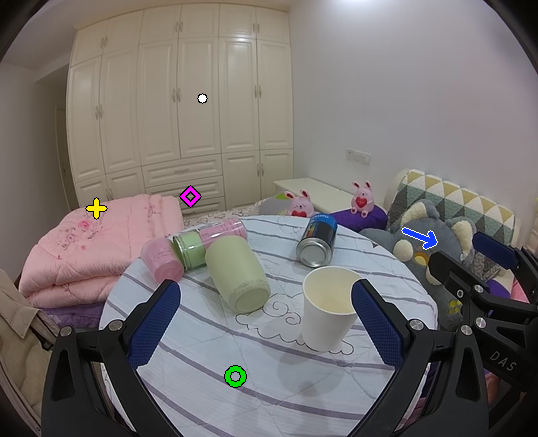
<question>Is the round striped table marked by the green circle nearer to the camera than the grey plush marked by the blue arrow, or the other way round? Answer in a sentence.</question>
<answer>The round striped table is nearer.</answer>
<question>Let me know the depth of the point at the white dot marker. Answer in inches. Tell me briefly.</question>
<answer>About 63.2 inches from the camera.</answer>
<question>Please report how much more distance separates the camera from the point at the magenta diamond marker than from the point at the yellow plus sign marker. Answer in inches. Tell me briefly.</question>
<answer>Roughly 33.2 inches.</answer>
